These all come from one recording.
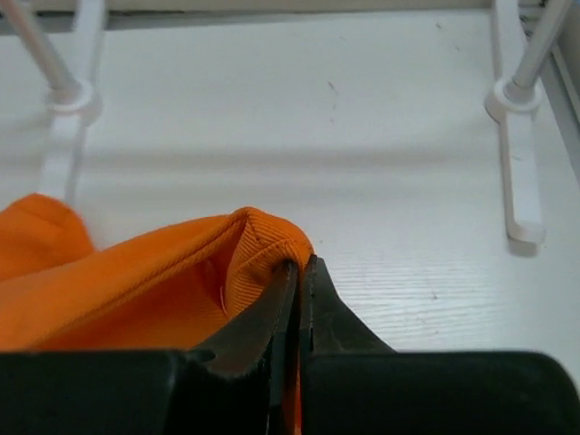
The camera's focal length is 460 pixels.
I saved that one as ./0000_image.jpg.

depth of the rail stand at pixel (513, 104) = 49.0 centimeters
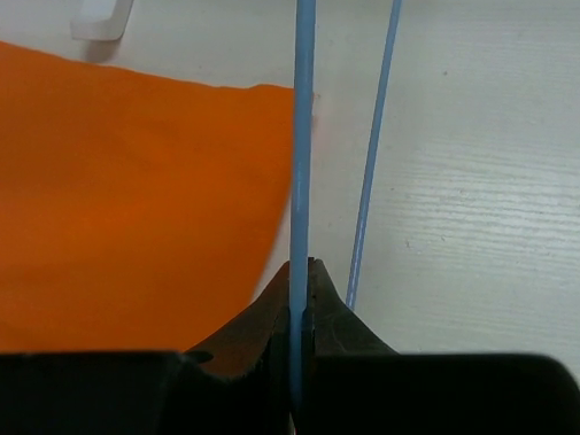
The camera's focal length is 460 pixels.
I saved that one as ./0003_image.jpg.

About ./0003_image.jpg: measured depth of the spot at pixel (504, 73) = 28.2 centimeters
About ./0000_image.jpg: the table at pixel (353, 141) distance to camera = 51.6 centimeters
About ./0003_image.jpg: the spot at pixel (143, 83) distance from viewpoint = 33.4 centimeters
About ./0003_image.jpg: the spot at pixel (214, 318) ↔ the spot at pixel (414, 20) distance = 24.1 centimeters
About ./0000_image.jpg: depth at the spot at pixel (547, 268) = 43.1 centimeters
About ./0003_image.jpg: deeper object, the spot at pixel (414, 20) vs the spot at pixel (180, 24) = the spot at pixel (180, 24)
